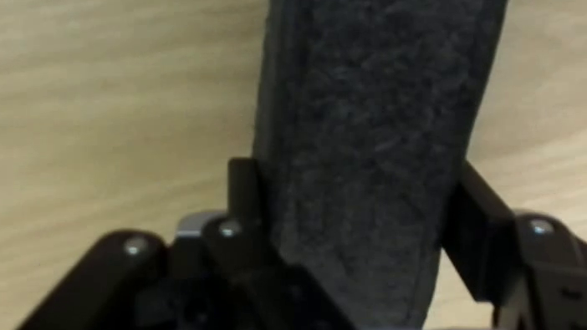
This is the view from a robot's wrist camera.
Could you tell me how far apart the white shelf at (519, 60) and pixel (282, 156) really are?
Not in the image
Give me the depth of pixel (23, 310).
About 25.3 cm
Where in the image can you see the black felt eraser?
(390, 34)
